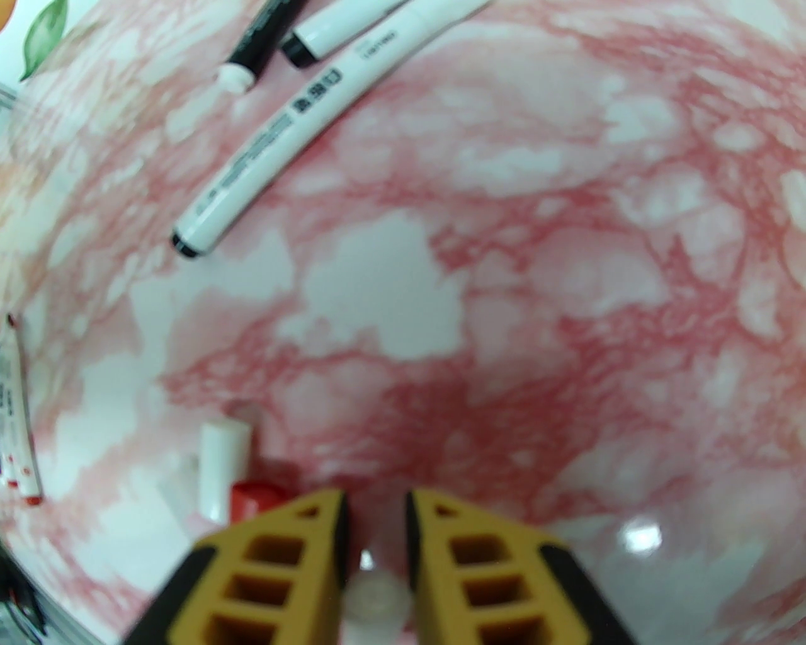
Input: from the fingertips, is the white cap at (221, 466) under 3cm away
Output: No
